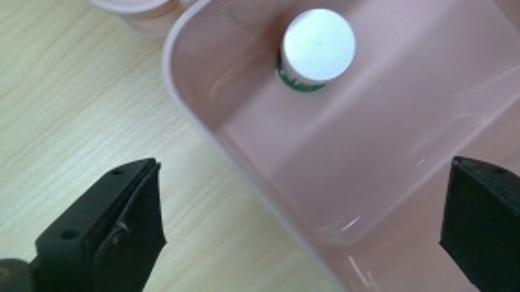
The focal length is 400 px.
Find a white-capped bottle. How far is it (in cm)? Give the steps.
Pixel: (318, 47)
Edges: (288, 25), (338, 75)
Span in the image = sqrt((338 - 288)^2 + (75 - 25)^2) = 71 px
Real span ≈ 3.9 cm
Distance from the camera = focal length * real span / span in the image = 400 * 3.9 / 71 = 22.0 cm
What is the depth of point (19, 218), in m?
0.27
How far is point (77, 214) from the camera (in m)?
0.07
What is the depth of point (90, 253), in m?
0.07
